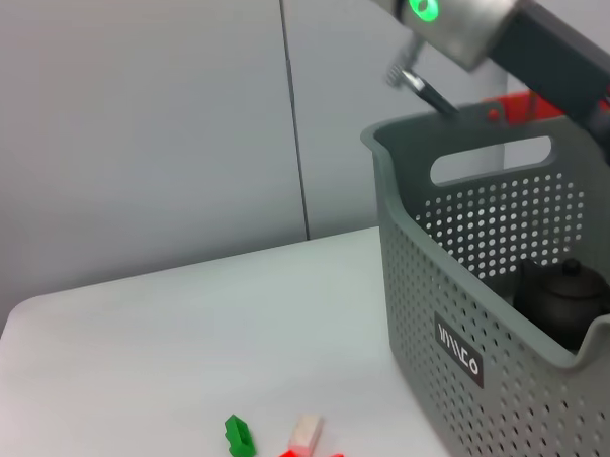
What is the Euclidean distance between the teapot at (561, 293) and the bin at (501, 317)?
Options: 10.6cm | 23.0cm | 33.8cm | 15.6cm
Answer:
23.0cm
Estimate the distance between the camera and the spot at pixel (236, 438).
Options: 25.6cm | 43.9cm | 8.7cm | 14.9cm
Answer:
43.9cm
From the camera's viewpoint, is the bin at (501, 317) closer in than the teapot at (561, 293)?
Options: No | Yes
Answer:
Yes
How much distance separates the camera from the spot at pixel (81, 417)?
Options: 26.2cm | 50.3cm | 96.5cm | 13.6cm
Answer:
50.3cm
Need to know the nearer one: the spot at pixel (220, 80) or the spot at pixel (459, 160).
Options: the spot at pixel (459, 160) | the spot at pixel (220, 80)
Answer:
the spot at pixel (220, 80)
